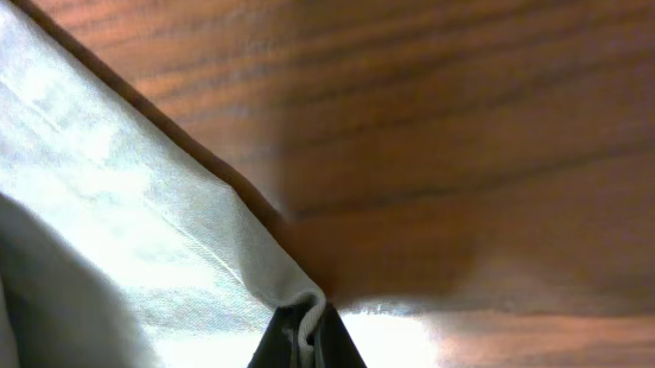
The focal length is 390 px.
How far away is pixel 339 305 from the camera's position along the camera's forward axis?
0.10 m

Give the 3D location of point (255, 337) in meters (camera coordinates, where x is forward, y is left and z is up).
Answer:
(0.102, 0.020, -0.042)

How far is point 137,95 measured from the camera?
0.10m

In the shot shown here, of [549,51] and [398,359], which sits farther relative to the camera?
[398,359]

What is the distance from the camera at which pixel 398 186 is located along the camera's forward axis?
0.09 meters

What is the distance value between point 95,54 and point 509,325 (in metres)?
0.12

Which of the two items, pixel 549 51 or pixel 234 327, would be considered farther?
pixel 234 327

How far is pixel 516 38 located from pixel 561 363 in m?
0.08

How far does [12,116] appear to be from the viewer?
0.10 m

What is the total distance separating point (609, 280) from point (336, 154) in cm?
6.9

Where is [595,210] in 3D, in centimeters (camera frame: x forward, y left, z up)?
(8.8, -5.9, -0.6)

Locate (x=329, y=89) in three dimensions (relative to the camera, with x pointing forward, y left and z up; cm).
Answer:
(9.0, 0.0, 2.2)

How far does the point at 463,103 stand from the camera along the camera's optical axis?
87 mm

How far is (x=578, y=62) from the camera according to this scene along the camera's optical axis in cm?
8.2

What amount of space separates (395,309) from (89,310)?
0.09 m

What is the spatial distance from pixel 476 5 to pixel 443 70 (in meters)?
0.01

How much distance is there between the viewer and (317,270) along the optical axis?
10.1cm

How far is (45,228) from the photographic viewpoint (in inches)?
4.12

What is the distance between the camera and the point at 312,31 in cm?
8.7

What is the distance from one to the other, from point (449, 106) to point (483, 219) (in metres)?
0.03
